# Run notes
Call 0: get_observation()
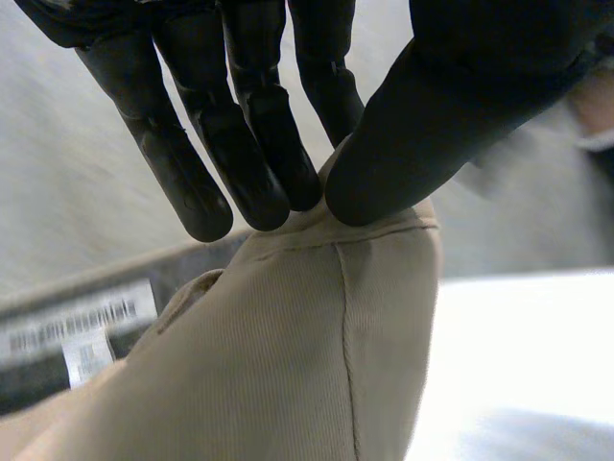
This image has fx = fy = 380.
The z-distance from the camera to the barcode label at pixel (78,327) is 52 centimetres.
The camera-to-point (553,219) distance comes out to 116 centimetres.
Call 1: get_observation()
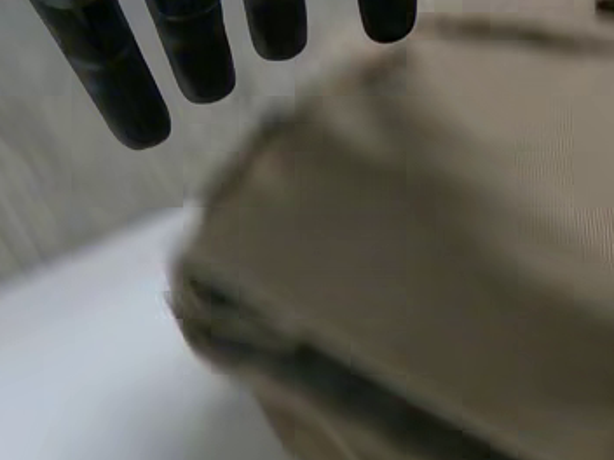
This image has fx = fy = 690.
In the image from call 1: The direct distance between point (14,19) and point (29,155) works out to 9 centimetres.
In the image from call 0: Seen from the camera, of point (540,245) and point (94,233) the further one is point (540,245).
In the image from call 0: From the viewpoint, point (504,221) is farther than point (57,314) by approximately 53 centimetres.
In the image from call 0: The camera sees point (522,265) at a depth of 105 centimetres.
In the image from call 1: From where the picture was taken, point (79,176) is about 56 centimetres away.
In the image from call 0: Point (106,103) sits 59 centimetres from the camera.
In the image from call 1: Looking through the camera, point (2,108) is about 53 centimetres away.
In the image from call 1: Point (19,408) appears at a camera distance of 42 centimetres.
